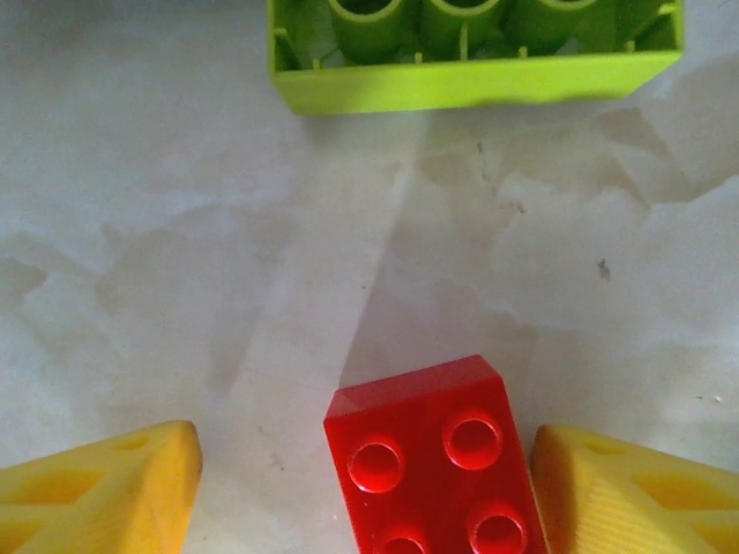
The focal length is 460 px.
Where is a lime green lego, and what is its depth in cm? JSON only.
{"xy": [344, 57], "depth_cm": 8.8}
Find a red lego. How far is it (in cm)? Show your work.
Location: (427, 453)
Edges: (344, 495), (521, 451)
Size in pixels = sqrt((521 - 344)^2 + (495 - 451)^2) = 182 px
Real size: about 3.0 cm
Depth = focal length * real size / size in pixels = 460 * 3.0 / 182 = 7.6 cm
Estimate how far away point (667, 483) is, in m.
0.071
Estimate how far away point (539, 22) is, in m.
0.074
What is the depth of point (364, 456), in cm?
7.4
